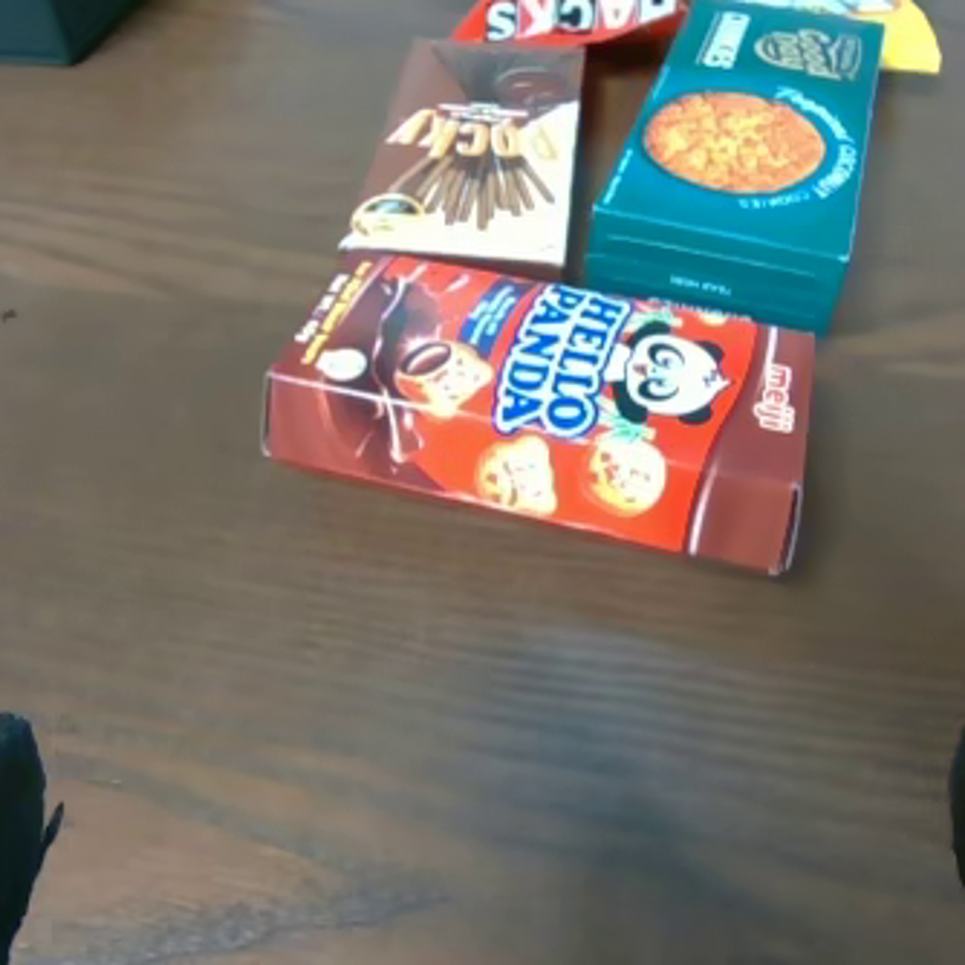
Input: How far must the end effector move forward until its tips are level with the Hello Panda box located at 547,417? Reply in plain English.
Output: In the gripper's forward direction, the gap from the tips to the Hello Panda box located at 547,417 measures 152 millimetres.
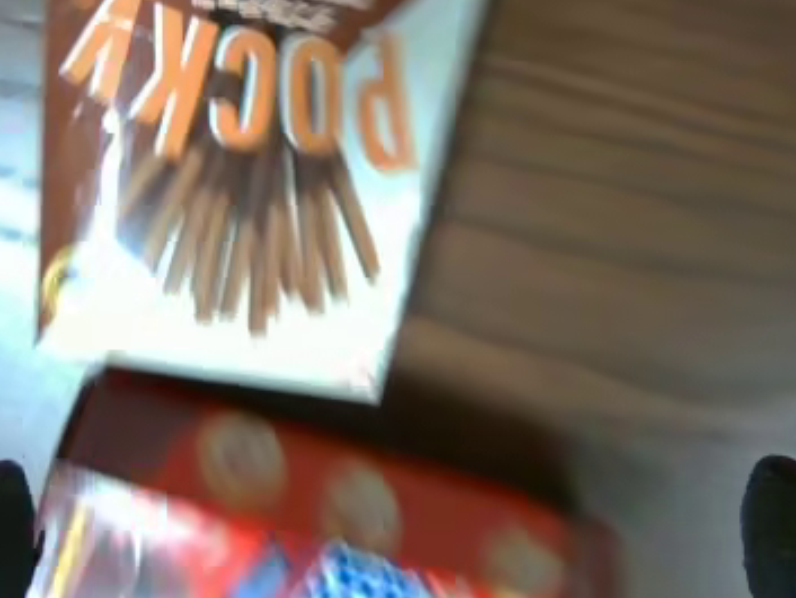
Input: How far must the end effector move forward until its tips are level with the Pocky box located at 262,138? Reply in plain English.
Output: In the gripper's forward direction, the gap from the tips to the Pocky box located at 262,138 measures 59 millimetres.
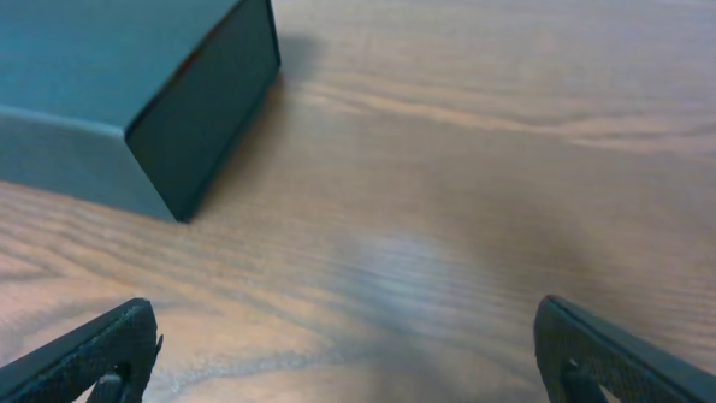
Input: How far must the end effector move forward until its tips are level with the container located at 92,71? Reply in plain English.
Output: In the gripper's forward direction, the gap from the tips to the container located at 92,71 measures 155 millimetres.
